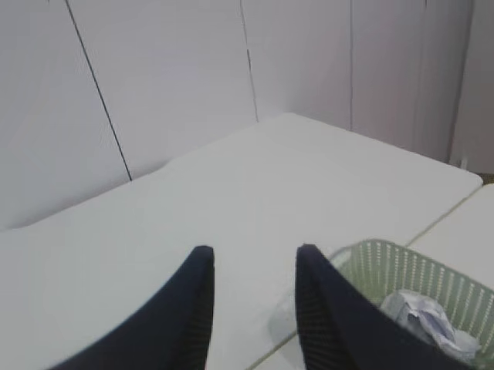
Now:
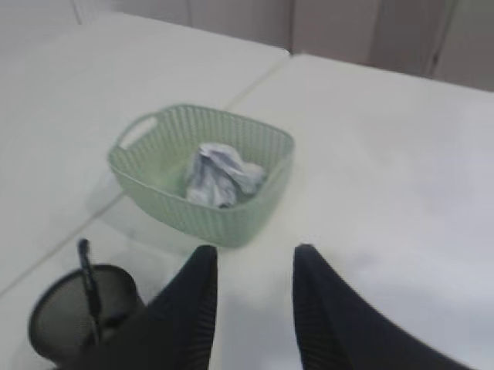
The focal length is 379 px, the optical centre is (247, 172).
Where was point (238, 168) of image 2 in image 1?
[450, 338]
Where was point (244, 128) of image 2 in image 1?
[456, 285]
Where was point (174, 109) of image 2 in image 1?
[369, 243]
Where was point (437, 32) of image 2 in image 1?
out of view
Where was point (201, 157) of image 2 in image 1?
[406, 314]
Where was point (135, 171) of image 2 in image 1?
hidden
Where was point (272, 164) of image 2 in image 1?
[490, 336]
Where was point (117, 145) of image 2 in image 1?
hidden
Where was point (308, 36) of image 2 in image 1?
[473, 142]
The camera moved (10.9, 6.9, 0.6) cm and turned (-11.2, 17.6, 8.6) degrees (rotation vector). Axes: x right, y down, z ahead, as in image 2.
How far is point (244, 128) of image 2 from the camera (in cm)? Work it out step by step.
Same point in image 1: (456, 285)
Lens distortion: small
With the camera's turn undone = (456, 285) rotated by (11.2, -17.6, -8.6) degrees = (326, 180)
Parallax in x = 326 − 244 = 82 px
Pixels from centre = 326 − 247 = 79 px
Depth = (focal length × move right − pixels from centre × move ahead) ÷ parallax = (379 × 10.9 − 79 × 0.6) ÷ 82 = (4131.1 − 47.4) ÷ 82 = 4083.7 ÷ 82 = 49.8 cm
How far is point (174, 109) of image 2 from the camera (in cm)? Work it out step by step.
Same point in image 1: (369, 243)
Lens distortion: small
With the camera's turn undone = (369, 243) rotated by (11.2, -17.6, -8.6) degrees = (251, 157)
Parallax in x = 251 − 174 = 77 px
Pixels from centre = 251 − 247 = 4 px
Depth = (focal length × move right − pixels from centre × move ahead) ÷ parallax = (379 × 10.9 − 4 × 0.6) ÷ 77 = (4131.1 − 2.4) ÷ 77 = 4128.7 ÷ 77 = 53.6 cm
